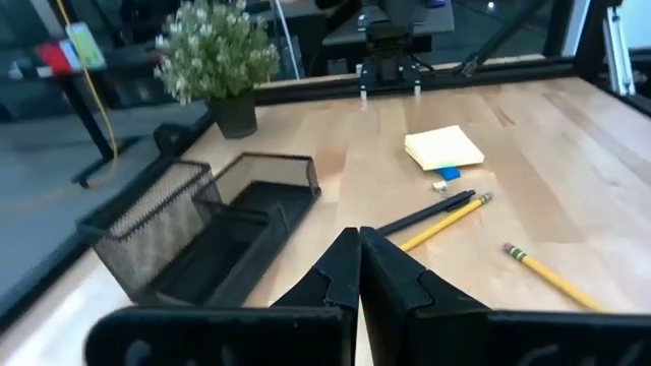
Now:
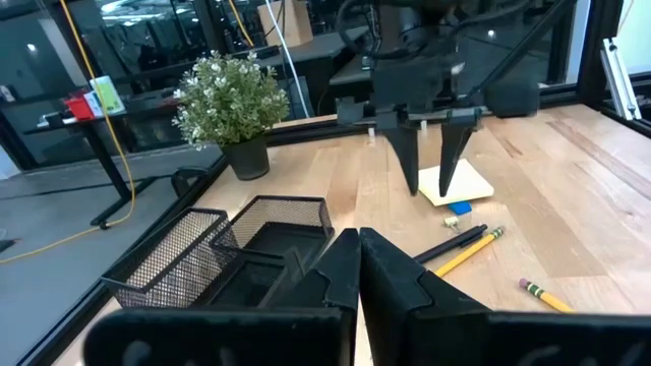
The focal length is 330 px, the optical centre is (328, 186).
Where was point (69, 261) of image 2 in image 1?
[49, 219]
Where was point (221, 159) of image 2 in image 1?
[206, 115]
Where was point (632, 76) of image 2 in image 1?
[631, 50]
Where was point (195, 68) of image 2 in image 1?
[179, 13]
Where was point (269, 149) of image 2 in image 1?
[257, 108]
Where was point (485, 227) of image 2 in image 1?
[473, 192]
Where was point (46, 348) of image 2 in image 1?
[20, 296]
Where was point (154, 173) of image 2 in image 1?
[137, 132]
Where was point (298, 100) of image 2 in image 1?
[289, 60]
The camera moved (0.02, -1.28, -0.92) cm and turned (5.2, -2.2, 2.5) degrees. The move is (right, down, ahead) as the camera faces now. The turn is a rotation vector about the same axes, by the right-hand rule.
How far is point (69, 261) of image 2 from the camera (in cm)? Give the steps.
In image 1: (49, 219)
Lens distortion: small
Without the rotation = (49, 219) rotated by (-5.2, 2.2, -2.5) degrees = (68, 260)
Disparity in x = 68 - 69 = -1 px, too small to triangulate
Depth ~ 204.1 cm
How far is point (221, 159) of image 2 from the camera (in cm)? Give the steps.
In image 1: (206, 115)
Lens distortion: small
Without the rotation = (206, 115) rotated by (-5.2, 2.2, -2.5) degrees = (220, 151)
Disparity in y = 151 - 159 = -8 px, too small to triangulate
Depth ~ 67.0 cm
